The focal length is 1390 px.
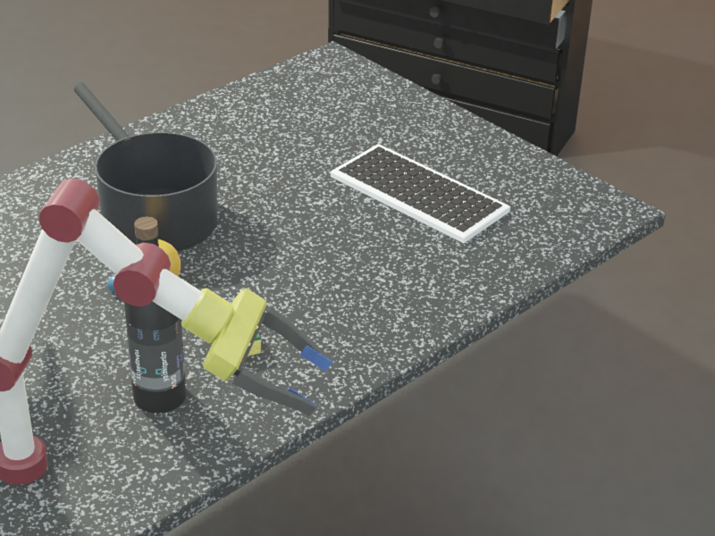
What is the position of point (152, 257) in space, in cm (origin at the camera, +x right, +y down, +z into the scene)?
(-24.0, -1.2, 163.1)

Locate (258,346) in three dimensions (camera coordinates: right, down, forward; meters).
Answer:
(-0.147, 0.117, 2.076)

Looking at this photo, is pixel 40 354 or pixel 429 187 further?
pixel 429 187

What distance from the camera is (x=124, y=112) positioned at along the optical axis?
388.3 centimetres

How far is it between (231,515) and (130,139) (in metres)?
0.766

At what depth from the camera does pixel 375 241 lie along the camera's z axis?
7.644 feet

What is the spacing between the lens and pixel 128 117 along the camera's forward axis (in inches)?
151.95

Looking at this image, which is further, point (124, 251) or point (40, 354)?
point (40, 354)

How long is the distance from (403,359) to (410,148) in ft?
1.992

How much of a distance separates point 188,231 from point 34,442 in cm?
52.9

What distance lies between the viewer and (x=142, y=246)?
1.644 m

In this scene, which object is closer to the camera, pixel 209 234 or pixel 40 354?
pixel 40 354

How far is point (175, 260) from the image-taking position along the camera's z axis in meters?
2.179

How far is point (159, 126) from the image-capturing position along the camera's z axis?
261.7 centimetres

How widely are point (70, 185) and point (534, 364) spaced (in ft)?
5.382

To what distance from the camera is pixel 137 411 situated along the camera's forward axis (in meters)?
1.977

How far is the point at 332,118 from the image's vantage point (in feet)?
8.715
